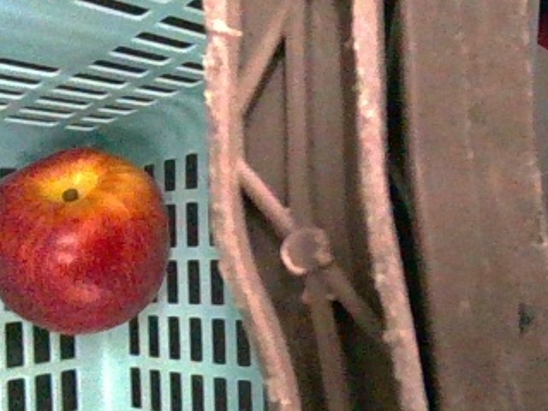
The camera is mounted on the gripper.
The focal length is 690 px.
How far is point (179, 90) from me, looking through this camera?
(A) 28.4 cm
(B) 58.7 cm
A
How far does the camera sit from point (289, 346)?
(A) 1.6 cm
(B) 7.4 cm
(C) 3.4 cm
B
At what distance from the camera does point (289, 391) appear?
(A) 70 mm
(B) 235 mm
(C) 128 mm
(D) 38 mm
A
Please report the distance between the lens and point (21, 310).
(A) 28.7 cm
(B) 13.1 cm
A
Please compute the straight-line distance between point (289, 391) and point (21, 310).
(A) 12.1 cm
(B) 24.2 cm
B
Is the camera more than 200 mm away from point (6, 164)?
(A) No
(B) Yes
B
